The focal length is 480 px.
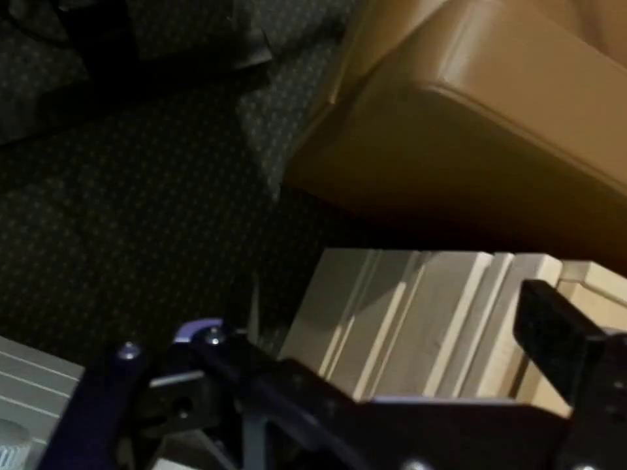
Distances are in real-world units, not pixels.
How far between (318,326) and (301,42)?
64.2 centimetres

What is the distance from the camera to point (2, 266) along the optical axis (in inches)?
37.39

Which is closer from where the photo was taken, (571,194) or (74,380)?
(571,194)

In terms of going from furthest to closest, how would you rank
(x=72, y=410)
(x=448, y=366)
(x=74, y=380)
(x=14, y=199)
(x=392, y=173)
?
(x=14, y=199), (x=74, y=380), (x=392, y=173), (x=448, y=366), (x=72, y=410)

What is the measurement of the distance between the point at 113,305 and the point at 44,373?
0.267 m

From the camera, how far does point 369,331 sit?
24.70 inches

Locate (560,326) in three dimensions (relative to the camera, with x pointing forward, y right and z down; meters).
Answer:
(0.136, 0.070, 0.026)

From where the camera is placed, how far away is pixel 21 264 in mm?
957

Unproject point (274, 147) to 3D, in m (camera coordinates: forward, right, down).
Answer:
(1.062, -0.087, -0.195)

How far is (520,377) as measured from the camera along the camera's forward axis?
37.2 centimetres

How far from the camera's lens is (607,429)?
80 mm

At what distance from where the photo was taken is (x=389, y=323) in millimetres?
593

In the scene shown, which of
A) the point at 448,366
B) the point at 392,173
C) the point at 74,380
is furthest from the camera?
the point at 74,380

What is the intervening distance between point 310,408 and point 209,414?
0.041m

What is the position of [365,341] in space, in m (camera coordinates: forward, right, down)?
(0.627, 0.068, 0.139)

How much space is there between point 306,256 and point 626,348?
0.965 m

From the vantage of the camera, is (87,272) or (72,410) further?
(87,272)

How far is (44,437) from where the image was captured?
0.541 meters

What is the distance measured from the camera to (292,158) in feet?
2.905

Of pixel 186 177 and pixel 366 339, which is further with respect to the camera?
pixel 186 177

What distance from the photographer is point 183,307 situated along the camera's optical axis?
3.364 ft

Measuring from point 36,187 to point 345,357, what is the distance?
72.5cm

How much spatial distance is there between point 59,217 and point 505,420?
41.09 inches
